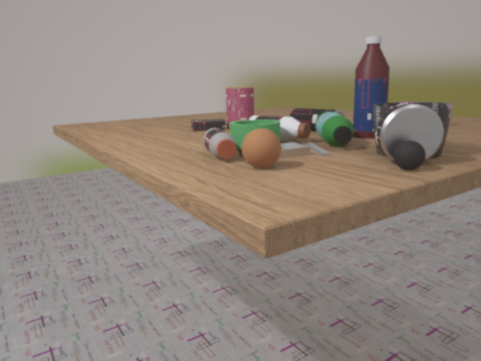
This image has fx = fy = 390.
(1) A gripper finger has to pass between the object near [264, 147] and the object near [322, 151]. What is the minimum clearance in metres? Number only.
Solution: 0.101
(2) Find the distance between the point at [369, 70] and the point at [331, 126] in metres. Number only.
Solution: 0.171
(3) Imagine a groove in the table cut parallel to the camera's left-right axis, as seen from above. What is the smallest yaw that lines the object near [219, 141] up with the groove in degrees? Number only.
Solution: 76
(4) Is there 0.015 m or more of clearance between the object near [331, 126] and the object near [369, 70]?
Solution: yes
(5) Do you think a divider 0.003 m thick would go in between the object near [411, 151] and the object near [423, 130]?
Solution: yes
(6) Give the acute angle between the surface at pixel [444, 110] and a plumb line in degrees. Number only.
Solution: 2
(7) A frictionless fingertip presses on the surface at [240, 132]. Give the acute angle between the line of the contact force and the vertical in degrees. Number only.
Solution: 90
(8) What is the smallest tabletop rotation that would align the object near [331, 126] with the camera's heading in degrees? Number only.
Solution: 4
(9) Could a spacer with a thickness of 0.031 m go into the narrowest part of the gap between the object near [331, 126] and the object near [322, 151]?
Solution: no
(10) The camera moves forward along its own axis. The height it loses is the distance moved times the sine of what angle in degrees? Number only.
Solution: 14
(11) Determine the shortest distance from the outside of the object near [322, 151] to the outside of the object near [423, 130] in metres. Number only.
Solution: 0.084
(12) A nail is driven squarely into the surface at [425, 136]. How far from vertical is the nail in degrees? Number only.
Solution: 90
